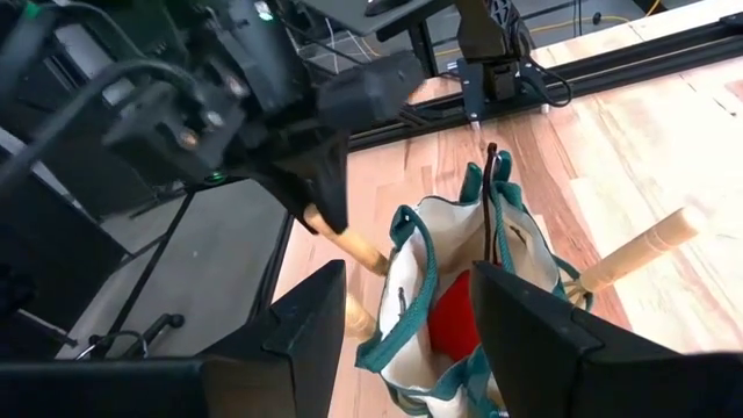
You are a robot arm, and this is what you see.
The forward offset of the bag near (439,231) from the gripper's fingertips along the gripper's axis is 22 cm.
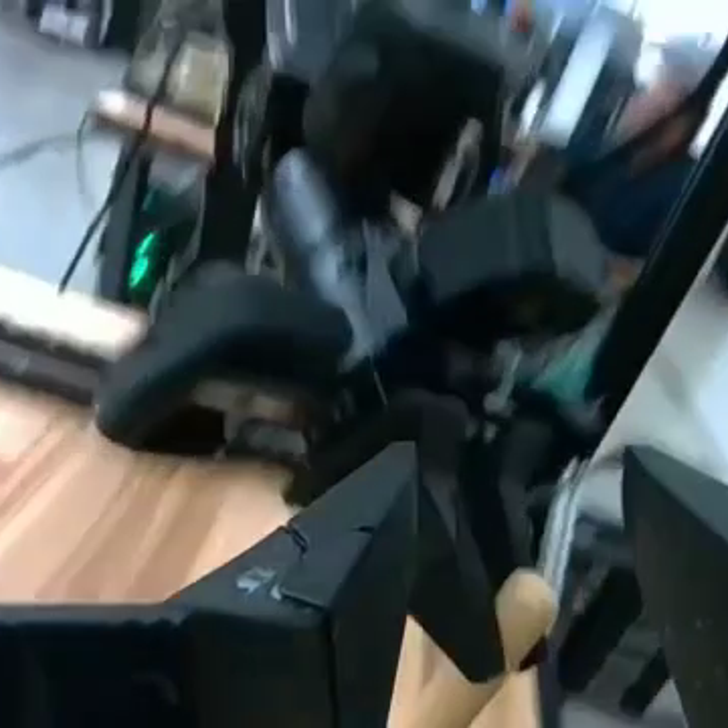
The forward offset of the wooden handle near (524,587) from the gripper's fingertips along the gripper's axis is 7 cm.
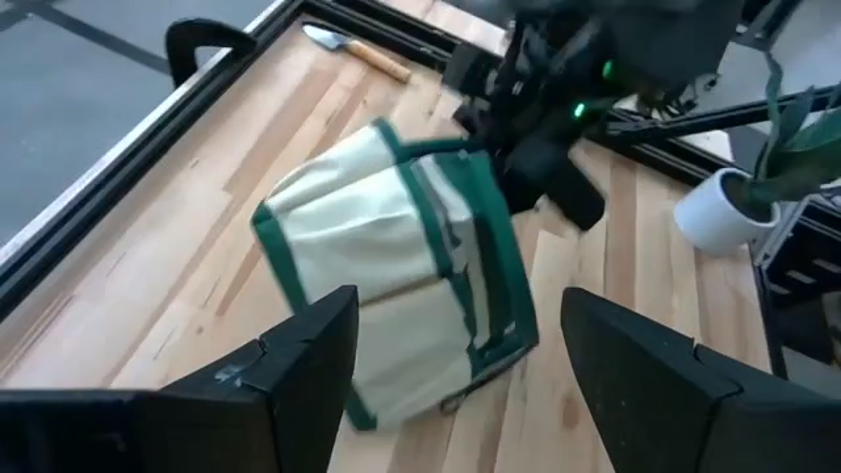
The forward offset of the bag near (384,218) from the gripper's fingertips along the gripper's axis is 13 cm.
